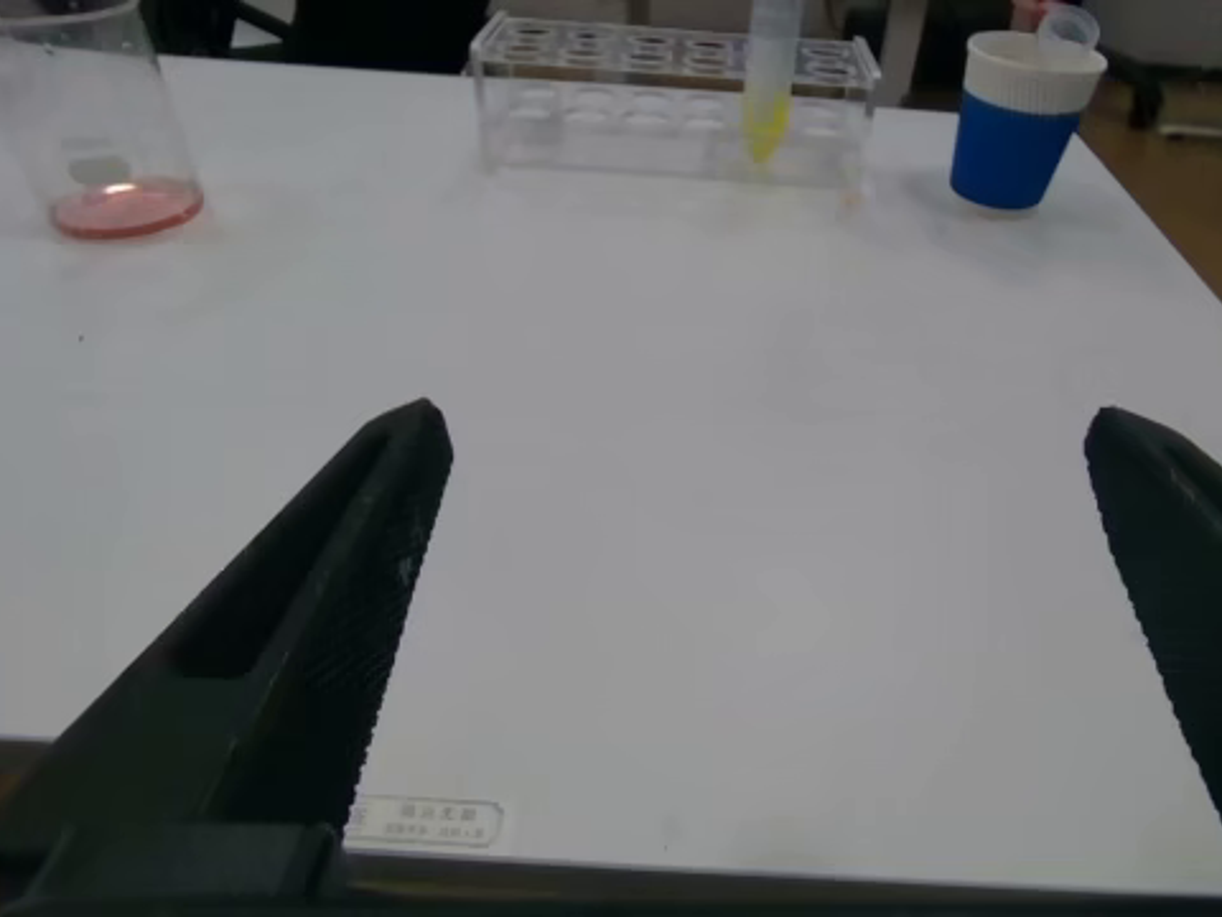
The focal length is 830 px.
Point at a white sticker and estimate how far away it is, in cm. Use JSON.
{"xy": [393, 818], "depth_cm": 22.1}
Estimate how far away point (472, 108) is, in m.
0.587
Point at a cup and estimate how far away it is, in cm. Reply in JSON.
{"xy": [1032, 87], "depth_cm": 46.1}
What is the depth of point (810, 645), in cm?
27.3
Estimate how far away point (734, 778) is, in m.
0.237
